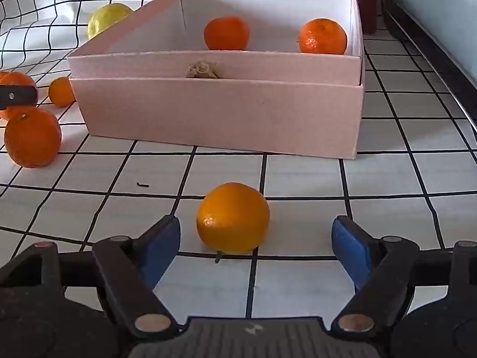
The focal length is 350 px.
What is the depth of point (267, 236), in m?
0.165
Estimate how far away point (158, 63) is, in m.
0.195
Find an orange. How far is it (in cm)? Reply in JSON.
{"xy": [233, 217], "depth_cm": 14.5}
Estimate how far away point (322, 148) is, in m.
0.203
